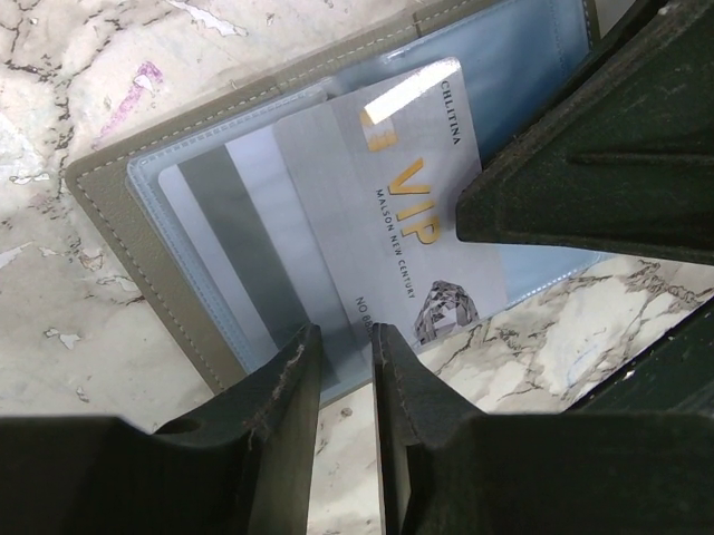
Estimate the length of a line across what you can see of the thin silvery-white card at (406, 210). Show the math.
True span ≈ 8.6 cm
Opposite edges: (363, 89), (450, 332)
Apparent span = √((450 - 363)² + (332 - 89)²) = 258 px
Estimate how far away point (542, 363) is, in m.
0.201
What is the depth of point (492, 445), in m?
0.033
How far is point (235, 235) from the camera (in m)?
0.136
